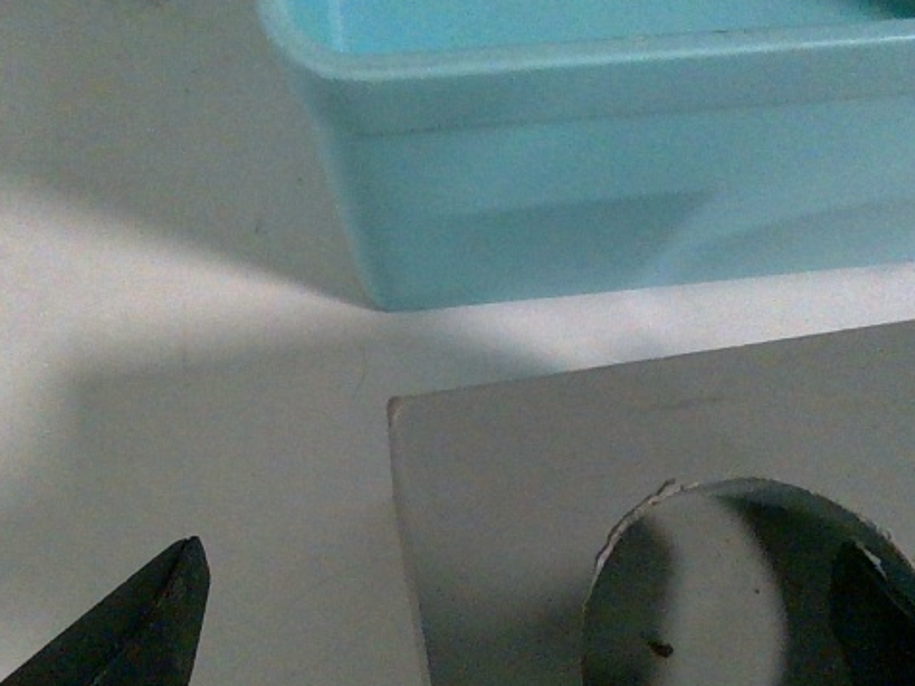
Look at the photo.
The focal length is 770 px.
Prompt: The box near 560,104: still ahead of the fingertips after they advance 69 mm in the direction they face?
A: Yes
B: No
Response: B

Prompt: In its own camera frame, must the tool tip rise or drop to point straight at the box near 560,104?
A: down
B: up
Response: B

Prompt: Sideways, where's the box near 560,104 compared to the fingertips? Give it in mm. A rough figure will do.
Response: Right by 10 mm.

